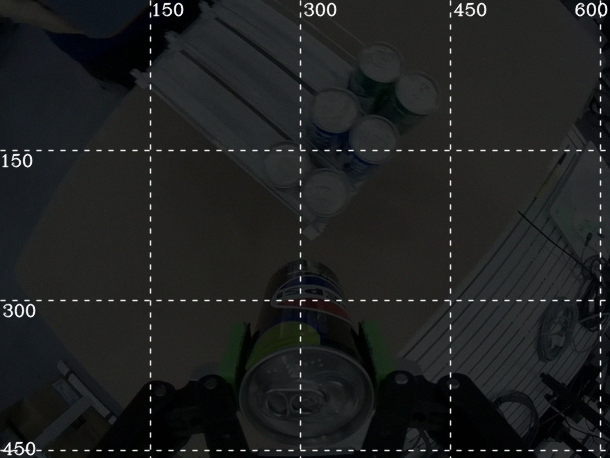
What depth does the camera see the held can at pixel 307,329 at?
around 0.118 m
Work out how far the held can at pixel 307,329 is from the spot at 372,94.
around 0.334 m
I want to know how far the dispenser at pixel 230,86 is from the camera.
around 0.475 m
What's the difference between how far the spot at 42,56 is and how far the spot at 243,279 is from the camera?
around 0.828 m
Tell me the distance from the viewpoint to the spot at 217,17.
around 0.471 m
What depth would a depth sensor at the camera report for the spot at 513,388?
around 0.638 m
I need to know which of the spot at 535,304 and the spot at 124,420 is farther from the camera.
the spot at 535,304
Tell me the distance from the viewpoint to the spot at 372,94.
around 0.377 m
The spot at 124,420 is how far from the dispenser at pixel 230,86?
around 0.484 m
